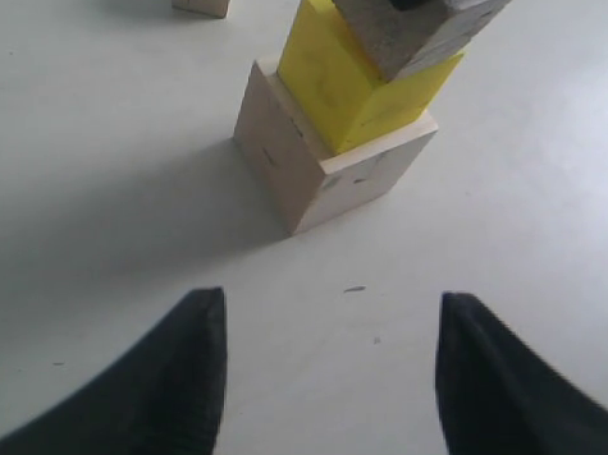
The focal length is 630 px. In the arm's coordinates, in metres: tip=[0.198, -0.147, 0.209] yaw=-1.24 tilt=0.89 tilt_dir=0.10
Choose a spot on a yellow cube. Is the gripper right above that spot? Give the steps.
Yellow cube: at (328, 73)
Spot straight below the gripper: (206, 448)
Offset right in the picture ≈ 0.029 m
Offset up in the picture ≈ 0.156 m
Picture right, in the arm's axes = (cos(yaw), sin(yaw)) = (cos(-1.24), sin(-1.24)) = (0.325, -0.946)
Picture up, in the arm's axes = (-sin(yaw), cos(yaw)) = (0.946, 0.325)
Move = offset right × picture right + offset up × picture up = 0.029 × (0.325, -0.946) + 0.156 × (0.946, 0.325) = (0.157, 0.023) m
Goal = tip + move = (0.198, -0.147) + (0.157, 0.023) = (0.355, -0.124) m
Distance to move = √(0.157² + 0.023²) = 0.159 m
Lined up (within 0.02 m)? 0.159 ≥ 0.02, so no
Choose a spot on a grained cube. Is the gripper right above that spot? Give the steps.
Grained cube: at (405, 41)
Spot straight below the gripper: (206, 448)
Offset right in the picture ≈ 0.048 m
Offset up in the picture ≈ 0.141 m
Picture right, in the arm's axes = (cos(yaw), sin(yaw)) = (cos(-1.24), sin(-1.24)) = (0.325, -0.946)
Picture up, in the arm's axes = (-sin(yaw), cos(yaw)) = (0.946, 0.325)
Move = offset right × picture right + offset up × picture up = 0.048 × (0.325, -0.946) + 0.141 × (0.946, 0.325) = (0.149, 0.000) m
Goal = tip + move = (0.198, -0.147) + (0.149, 0.000) = (0.347, -0.147) m
Distance to move = √(0.149² + 0.000²) = 0.149 m
Lined up (within 0.02 m)? 0.149 ≥ 0.02, so no
